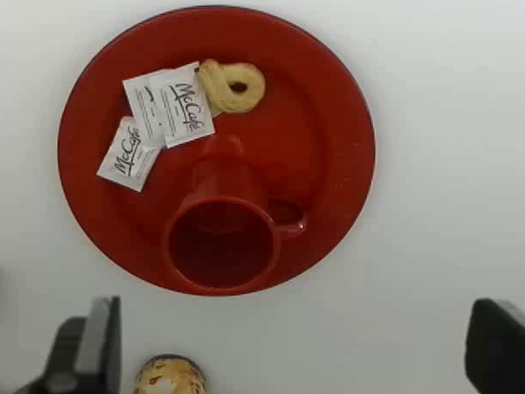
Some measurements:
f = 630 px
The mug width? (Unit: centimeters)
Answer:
8.7 cm
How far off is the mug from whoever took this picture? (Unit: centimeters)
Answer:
51.9 cm
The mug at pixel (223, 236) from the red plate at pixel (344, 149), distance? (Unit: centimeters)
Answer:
11.6 cm
